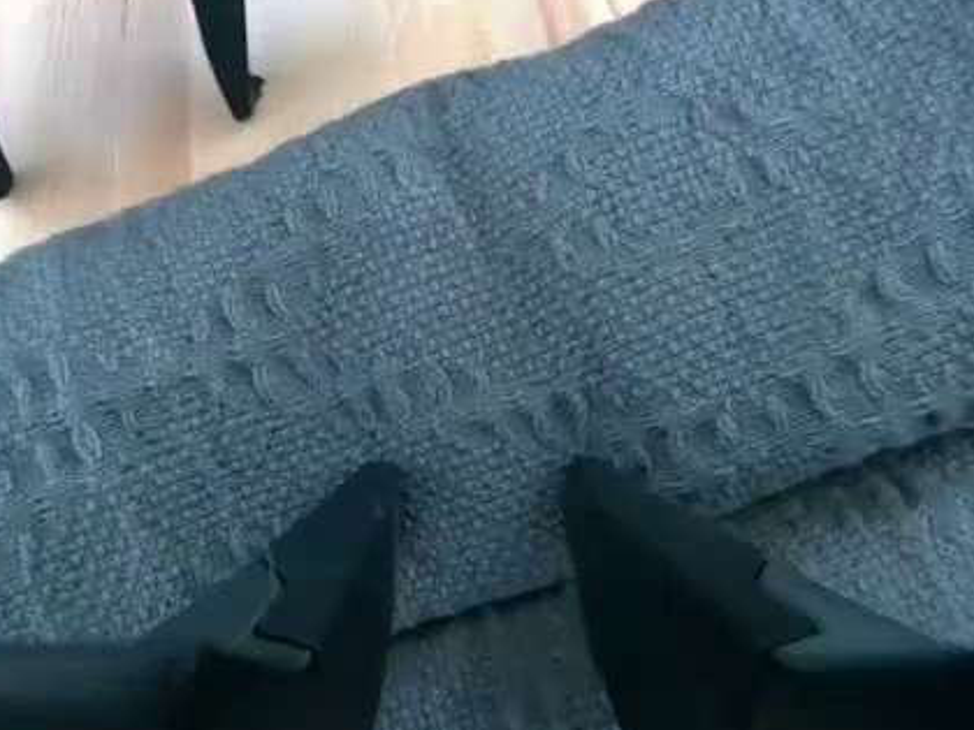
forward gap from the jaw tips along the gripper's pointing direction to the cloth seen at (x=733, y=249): 0.013 m.
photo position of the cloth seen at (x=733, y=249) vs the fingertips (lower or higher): Higher.
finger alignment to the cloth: 0.035 m right, then 0.035 m up.
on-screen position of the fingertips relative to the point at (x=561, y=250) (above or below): Below.
